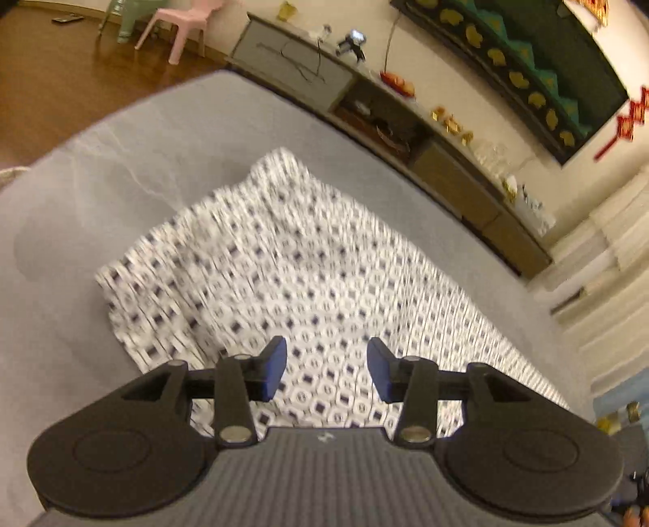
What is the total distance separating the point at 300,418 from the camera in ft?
0.555

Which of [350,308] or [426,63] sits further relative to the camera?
[426,63]

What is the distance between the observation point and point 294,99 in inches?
49.50

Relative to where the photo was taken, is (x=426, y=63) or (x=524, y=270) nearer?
(x=426, y=63)

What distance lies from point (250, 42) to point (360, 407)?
1501 millimetres

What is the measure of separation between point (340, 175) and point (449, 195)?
50.91 inches

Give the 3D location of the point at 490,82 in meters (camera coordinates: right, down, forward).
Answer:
(0.872, -1.024, 1.203)

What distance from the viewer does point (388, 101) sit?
1.345 metres

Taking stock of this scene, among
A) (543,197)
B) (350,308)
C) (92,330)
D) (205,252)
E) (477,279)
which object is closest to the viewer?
(92,330)

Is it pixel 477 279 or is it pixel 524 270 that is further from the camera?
pixel 524 270

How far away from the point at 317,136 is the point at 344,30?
1.373 m

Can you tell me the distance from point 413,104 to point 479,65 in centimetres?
44.6

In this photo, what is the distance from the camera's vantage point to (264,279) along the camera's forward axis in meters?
0.210

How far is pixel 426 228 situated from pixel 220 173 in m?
0.301

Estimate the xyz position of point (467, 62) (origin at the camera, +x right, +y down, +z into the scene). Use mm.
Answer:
(729, -1107, 1169)

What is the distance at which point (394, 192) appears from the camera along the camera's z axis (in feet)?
1.429

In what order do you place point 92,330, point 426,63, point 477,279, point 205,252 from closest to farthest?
point 92,330
point 205,252
point 477,279
point 426,63

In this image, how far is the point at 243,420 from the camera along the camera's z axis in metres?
0.064

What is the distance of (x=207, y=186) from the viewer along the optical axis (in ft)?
0.766

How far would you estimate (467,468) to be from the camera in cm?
4.7

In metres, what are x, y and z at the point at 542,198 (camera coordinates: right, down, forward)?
(1.467, -0.515, 1.639)

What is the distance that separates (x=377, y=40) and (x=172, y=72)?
3.539 ft

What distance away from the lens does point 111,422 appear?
0.052m
